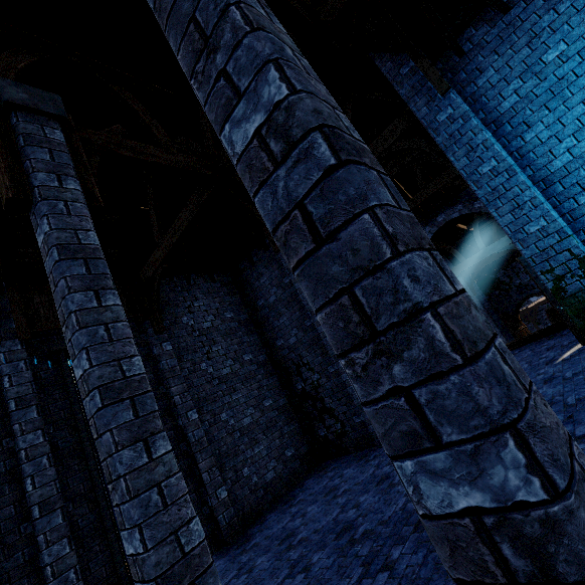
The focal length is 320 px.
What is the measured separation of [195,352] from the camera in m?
9.38

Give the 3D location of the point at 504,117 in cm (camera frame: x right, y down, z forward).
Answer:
(426, -352, 628)

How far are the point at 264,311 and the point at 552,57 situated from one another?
9.35 meters

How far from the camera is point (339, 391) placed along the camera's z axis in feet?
31.2

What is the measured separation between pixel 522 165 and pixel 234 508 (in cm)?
987

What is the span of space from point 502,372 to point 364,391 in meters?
0.46

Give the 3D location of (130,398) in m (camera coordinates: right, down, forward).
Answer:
(-1.56, 1.02, 3.16)

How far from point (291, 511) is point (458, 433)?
786cm

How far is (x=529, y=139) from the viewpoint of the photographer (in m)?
6.07

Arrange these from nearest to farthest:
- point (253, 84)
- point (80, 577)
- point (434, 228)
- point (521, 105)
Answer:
1. point (253, 84)
2. point (80, 577)
3. point (521, 105)
4. point (434, 228)

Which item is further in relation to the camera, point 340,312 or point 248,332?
point 248,332

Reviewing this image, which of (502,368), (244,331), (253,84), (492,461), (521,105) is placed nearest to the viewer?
(492,461)

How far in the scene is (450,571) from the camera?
1.08m

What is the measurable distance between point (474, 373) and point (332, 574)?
15.9 feet

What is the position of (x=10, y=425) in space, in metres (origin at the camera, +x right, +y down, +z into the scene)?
(-5.34, 2.52, 6.30)

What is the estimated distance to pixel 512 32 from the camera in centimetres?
606

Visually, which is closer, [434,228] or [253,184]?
[253,184]

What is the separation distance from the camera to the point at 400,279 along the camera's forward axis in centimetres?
109

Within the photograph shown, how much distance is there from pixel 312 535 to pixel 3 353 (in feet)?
22.5

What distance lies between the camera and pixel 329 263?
126cm

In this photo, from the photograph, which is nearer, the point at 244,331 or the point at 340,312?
the point at 340,312

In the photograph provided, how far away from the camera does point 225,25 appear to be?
149 cm

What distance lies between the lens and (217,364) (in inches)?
380
